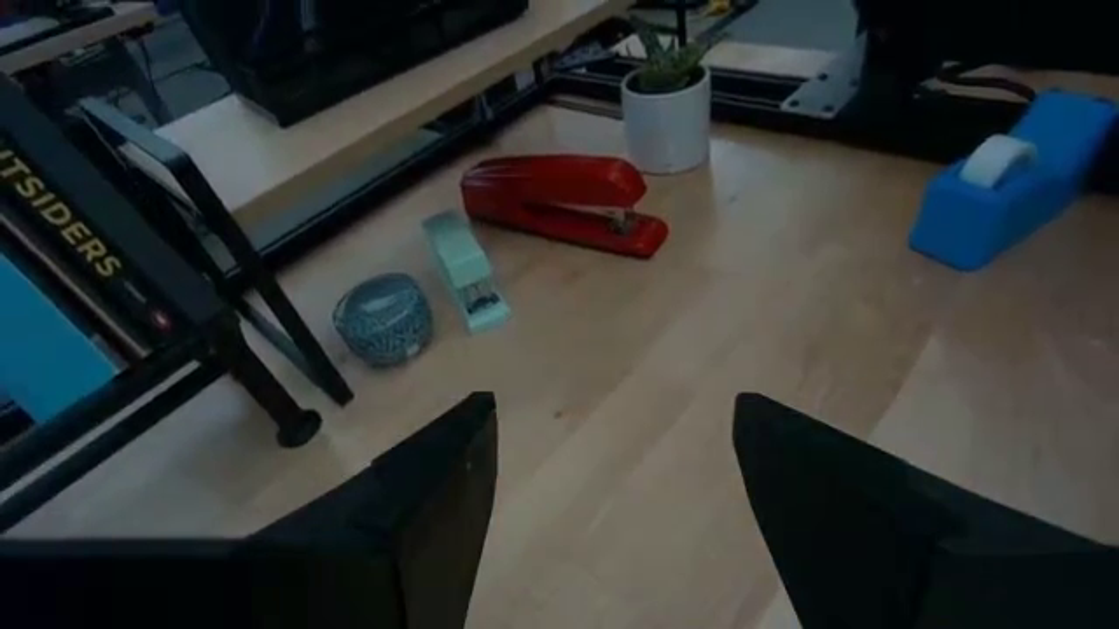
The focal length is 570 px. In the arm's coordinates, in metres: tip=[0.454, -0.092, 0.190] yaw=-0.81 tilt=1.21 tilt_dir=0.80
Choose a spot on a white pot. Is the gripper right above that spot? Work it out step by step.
White pot: pixel (667, 116)
Spot straight below the gripper: below the image
Offset right in the image: about 0.064 m
Offset up in the image: about 0.389 m
Image right, in the arm's axes = (cos(yaw), sin(yaw)) = (cos(-0.81), sin(-0.81)) = (0.689, -0.724)
Image up, in the arm's axes = (-sin(yaw), cos(yaw)) = (0.724, 0.689)
Move = offset right * image right + offset up * image up = 0.064 * (0.689, -0.724) + 0.389 * (0.724, 0.689) = (0.326, 0.222) m
New position = tip + move = (0.454, -0.092) + (0.326, 0.222) = (0.780, 0.130) m
Distance to move = sqrt(0.326^2 + 0.222^2) = 0.394 m
Lined up (within 0.02 m)? 0.394 >= 0.02, so no
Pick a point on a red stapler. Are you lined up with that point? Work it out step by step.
Red stapler: pixel (562, 198)
Spot straight below the gripper: below the image
Offset right in the image: about -0.026 m
Offset up in the image: about 0.318 m
Image right, in the arm's axes = (cos(yaw), sin(yaw)) = (cos(-0.81), sin(-0.81)) = (0.689, -0.724)
Image up, in the arm's axes = (-sin(yaw), cos(yaw)) = (0.724, 0.689)
Move = offset right * image right + offset up * image up = -0.026 * (0.689, -0.724) + 0.318 * (0.724, 0.689) = (0.212, 0.238) m
New position = tip + move = (0.454, -0.092) + (0.212, 0.238) = (0.666, 0.146) m
Distance to move = sqrt(0.212^2 + 0.238^2) = 0.319 m
Lined up (within 0.02 m)? 0.319 >= 0.02, so no
